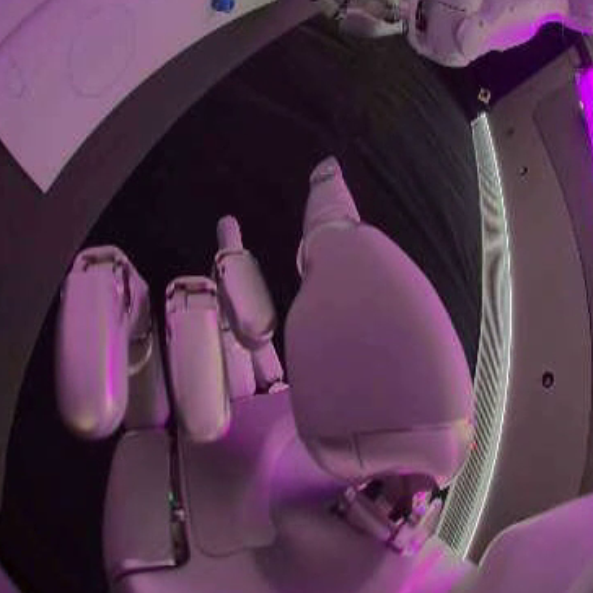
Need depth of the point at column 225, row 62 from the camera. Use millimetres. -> about 253mm
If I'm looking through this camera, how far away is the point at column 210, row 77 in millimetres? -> about 248mm
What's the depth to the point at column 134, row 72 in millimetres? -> about 120mm
